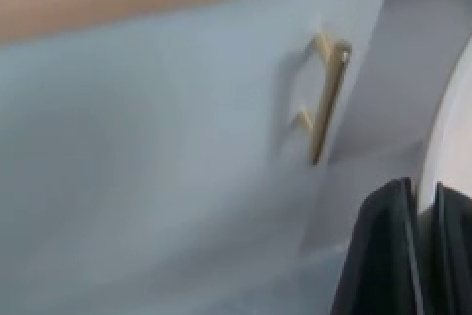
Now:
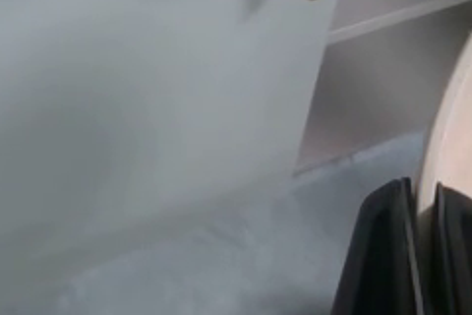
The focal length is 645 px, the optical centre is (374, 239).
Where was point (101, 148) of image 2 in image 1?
[149, 248]
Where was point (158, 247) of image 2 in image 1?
out of view
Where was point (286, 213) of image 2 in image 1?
[290, 288]
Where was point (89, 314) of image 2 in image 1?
out of view
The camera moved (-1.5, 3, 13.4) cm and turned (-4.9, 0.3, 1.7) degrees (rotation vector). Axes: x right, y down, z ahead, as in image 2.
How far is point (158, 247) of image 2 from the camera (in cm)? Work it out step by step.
Match in image 1: out of view, so can't triangulate
Depth ≈ 82.7 cm
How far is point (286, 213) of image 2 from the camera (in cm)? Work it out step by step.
Match in image 1: (290, 288)
Lens distortion: small
With the camera's turn undone = (290, 288) rotated by (4.9, -0.3, -1.7) degrees = (287, 235)
Shift in y = 235 - 213 = 22 px
Pixels from centre = 235 - 239 = -4 px
Depth = (focal length · move down - pixels from centre · move ahead) / shift = (645 · 3 - (-4) · 13.4) / 22 = (1935 - (-53.6)) / 22 = 1988.6 / 22 = 90.4 cm
